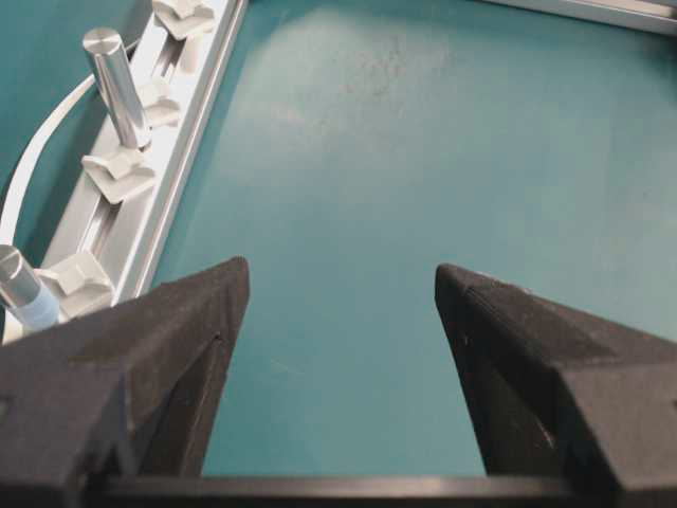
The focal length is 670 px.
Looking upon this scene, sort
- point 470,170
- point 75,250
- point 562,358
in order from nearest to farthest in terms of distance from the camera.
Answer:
point 562,358 → point 75,250 → point 470,170

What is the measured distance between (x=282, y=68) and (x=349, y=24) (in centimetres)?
4.2

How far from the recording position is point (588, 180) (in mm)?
292

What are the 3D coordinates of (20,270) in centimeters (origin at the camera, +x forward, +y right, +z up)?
(17.4, -7.9, -0.5)

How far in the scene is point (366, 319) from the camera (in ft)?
0.85

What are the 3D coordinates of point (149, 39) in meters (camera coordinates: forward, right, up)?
(0.273, -0.072, 0.085)

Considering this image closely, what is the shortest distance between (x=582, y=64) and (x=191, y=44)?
18.4cm

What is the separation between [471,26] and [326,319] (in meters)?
0.17

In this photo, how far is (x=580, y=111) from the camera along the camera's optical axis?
309mm

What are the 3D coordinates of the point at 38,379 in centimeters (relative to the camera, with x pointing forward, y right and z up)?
(9.1, -3.9, -1.8)

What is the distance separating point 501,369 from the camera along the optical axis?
0.370ft

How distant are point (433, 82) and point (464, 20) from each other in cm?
4.4

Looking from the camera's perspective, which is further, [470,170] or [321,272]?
[470,170]

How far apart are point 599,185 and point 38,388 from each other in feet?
0.85

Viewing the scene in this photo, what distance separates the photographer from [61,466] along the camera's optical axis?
0.08 meters

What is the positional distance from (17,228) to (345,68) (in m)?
0.16

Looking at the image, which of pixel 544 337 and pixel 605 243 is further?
pixel 605 243

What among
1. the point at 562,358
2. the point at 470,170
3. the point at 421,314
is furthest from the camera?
the point at 470,170

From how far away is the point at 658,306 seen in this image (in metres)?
0.27

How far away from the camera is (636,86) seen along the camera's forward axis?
12.50 inches

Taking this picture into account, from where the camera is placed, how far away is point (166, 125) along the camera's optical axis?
25.5 cm

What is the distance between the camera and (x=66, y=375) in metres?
0.09

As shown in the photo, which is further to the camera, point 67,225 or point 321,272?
point 321,272
